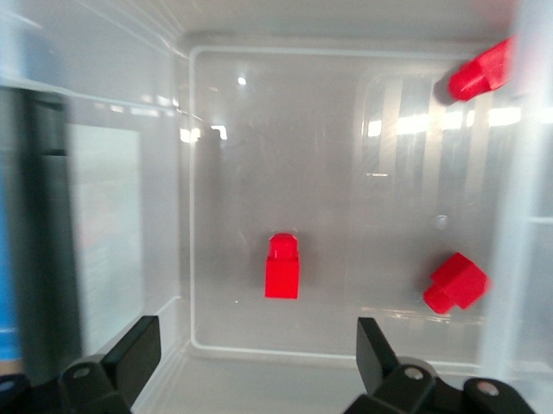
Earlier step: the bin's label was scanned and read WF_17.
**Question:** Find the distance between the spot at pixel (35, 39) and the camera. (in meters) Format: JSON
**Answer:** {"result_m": 0.18}

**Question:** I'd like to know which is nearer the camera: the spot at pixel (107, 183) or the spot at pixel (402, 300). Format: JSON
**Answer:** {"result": "spot at pixel (107, 183)"}

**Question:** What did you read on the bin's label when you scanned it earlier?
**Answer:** WF_17

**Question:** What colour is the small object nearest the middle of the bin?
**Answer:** Red

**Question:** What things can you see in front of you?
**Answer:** I can see three small plastic pieces inside a clear bin, along with my two gripper fingers.

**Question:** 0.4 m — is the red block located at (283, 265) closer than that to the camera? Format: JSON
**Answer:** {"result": true}

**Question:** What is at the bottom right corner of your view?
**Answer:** A gripper finger

